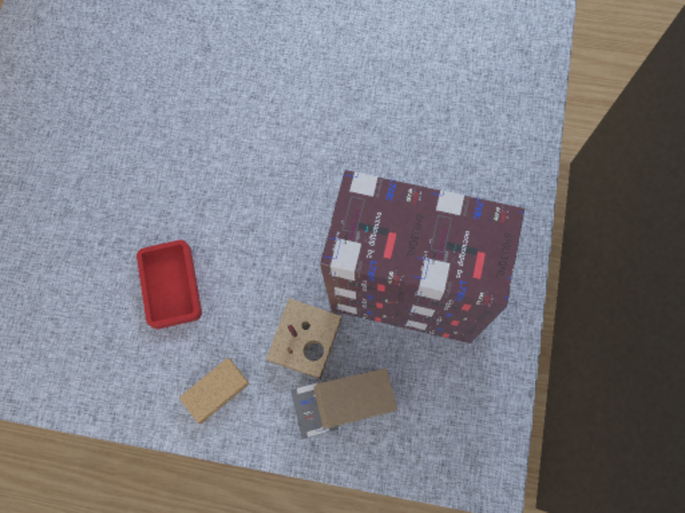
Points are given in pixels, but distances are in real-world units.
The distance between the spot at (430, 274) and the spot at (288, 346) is 27.1 cm.
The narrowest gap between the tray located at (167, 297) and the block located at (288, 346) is 10.6 cm.
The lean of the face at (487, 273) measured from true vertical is 90 deg.
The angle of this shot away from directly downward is 16 deg.
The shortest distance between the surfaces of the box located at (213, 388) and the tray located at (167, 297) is 7.0 cm.
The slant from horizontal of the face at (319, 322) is 0 deg.
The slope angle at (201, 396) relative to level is 0 deg.
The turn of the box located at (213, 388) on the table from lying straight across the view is 40 deg.
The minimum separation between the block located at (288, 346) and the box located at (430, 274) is 0.6 cm.
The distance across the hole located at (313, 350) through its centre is 2.7 cm.
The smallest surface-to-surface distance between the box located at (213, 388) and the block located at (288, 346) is 3.6 cm.
